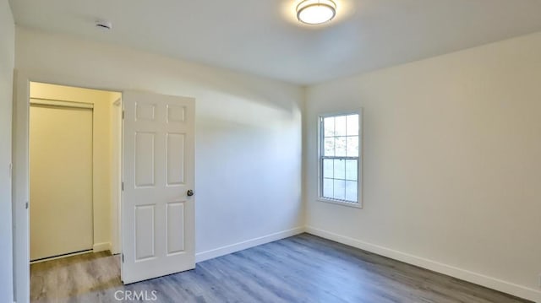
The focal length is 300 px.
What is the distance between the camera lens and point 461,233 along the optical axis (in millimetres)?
3354

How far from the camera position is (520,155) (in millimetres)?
2955

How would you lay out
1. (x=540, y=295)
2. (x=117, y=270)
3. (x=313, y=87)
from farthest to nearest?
(x=313, y=87)
(x=117, y=270)
(x=540, y=295)

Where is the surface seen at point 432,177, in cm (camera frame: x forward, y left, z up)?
(360, -195, -32)

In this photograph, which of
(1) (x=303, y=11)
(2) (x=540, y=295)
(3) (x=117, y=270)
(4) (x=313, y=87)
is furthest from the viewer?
(4) (x=313, y=87)

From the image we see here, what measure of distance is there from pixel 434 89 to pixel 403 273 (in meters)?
2.21

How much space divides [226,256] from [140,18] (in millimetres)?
3011

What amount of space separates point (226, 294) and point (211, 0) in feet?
8.78

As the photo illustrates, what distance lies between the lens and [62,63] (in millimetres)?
2928

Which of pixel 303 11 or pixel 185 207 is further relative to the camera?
pixel 185 207

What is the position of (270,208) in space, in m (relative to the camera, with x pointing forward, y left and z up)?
(4.71, -0.01, -0.89)

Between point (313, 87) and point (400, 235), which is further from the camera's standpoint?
point (313, 87)

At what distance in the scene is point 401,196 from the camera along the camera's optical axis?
3896mm

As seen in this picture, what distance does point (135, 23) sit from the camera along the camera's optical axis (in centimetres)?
267

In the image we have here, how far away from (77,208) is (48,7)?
288 centimetres

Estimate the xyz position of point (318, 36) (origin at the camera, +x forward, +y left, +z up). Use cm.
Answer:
(297, -48, 114)

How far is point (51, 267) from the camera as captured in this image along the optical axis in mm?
3684

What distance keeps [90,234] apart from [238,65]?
3.22 meters

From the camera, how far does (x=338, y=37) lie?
298 centimetres

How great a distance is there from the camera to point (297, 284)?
3.20 m

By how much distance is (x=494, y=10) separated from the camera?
239cm

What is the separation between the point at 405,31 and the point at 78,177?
14.8ft
